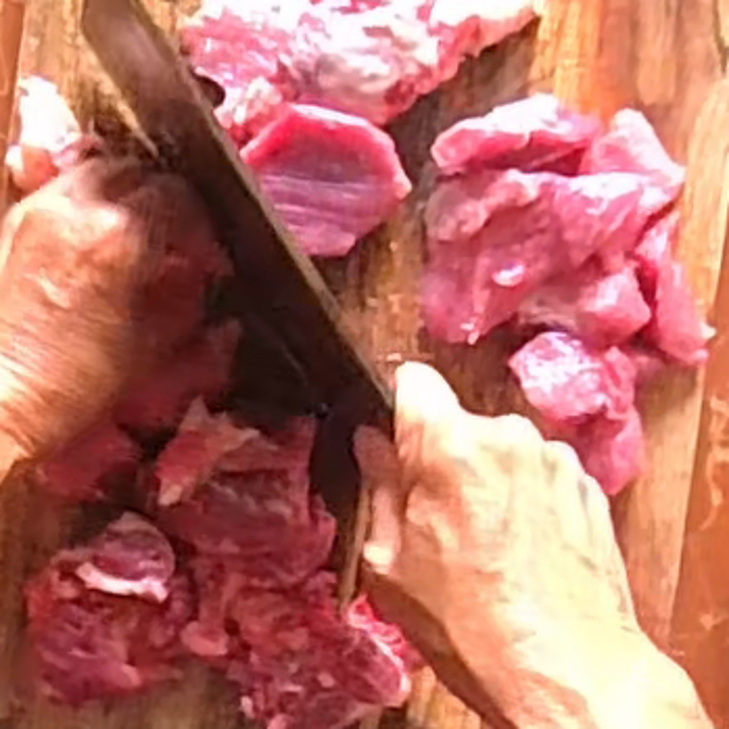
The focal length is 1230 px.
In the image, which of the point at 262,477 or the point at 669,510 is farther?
the point at 669,510

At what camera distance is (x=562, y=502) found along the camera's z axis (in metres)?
0.36

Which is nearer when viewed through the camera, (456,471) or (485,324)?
(456,471)

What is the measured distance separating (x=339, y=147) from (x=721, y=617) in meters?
0.25

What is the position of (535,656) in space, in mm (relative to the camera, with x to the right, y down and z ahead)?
(45, 78, 330)

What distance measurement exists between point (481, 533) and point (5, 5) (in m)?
0.28

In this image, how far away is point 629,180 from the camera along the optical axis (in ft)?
1.47

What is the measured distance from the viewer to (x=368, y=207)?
44.8 cm

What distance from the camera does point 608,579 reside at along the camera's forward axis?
14.13 inches

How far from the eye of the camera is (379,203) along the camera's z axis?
1.471ft

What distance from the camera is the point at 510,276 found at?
0.45 meters

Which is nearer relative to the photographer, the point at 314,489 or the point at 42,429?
the point at 42,429

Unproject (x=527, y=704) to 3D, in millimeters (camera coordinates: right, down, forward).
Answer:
(43, 89, 327)

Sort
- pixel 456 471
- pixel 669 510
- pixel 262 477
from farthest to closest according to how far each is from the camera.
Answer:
pixel 669 510 > pixel 262 477 > pixel 456 471

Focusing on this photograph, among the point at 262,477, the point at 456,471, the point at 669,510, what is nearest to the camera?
the point at 456,471

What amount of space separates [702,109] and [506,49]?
8.0 cm

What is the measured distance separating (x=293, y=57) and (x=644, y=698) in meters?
0.25

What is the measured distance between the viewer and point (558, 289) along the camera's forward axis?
0.46 meters

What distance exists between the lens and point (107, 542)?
0.43 metres

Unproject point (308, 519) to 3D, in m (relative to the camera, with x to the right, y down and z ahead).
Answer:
(-0.020, 0.055, 0.441)

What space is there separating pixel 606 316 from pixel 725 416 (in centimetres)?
9.3

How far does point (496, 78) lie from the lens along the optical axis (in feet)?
1.53

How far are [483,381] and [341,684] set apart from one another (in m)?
0.12
